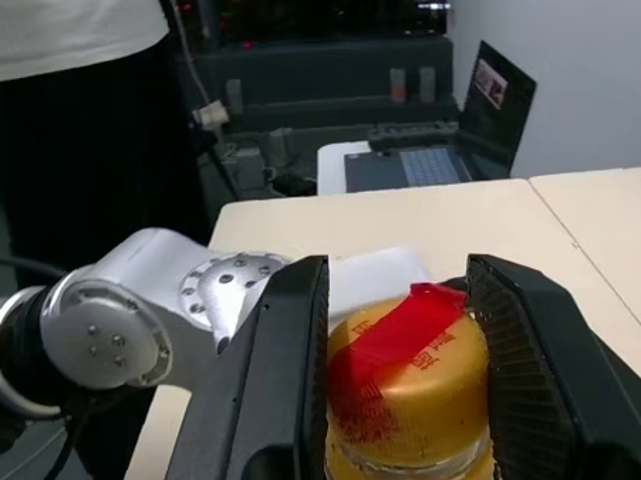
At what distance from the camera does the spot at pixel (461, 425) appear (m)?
0.083 m
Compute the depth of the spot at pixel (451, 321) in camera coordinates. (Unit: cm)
9.0 cm
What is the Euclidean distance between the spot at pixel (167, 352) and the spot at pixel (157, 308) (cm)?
2.0 cm
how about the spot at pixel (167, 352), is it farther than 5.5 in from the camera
yep
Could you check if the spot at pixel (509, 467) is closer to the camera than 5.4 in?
yep
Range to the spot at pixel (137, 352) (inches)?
9.3 in
